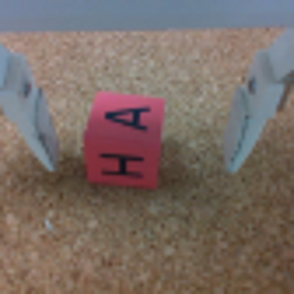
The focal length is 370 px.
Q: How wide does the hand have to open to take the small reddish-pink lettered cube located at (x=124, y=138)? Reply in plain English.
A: A grasp on the small reddish-pink lettered cube located at (x=124, y=138) requires a jaw opening of about 33 millimetres.
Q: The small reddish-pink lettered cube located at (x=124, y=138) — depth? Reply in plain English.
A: From the look of it, the small reddish-pink lettered cube located at (x=124, y=138) is 166 millimetres from the camera.
